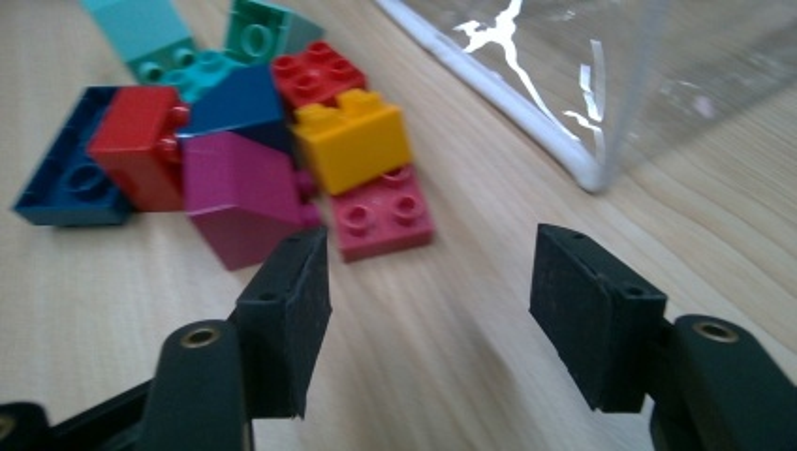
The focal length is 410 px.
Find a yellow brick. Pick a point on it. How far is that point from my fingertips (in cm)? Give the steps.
Where the fingertips would meet: at (430, 249), depth ≈ 11.2 cm
Yellow brick: at (352, 136), depth ≈ 13.1 cm
Forward = object depth − fingertip depth = 13.1 − 11.2 = 1.9 cm
Right of the fingertips ≈ -2.3 cm
Down from the fingertips ≈ -3.5 cm
Distance = √(forward² + right² + down²) = √(1.9² + (-2.3)² + (-3.5)²) = 4.6 cm
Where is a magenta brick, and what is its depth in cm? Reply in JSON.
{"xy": [247, 192], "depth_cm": 12.4}
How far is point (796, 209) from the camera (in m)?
0.15
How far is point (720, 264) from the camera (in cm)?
13.6
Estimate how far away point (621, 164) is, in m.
0.16
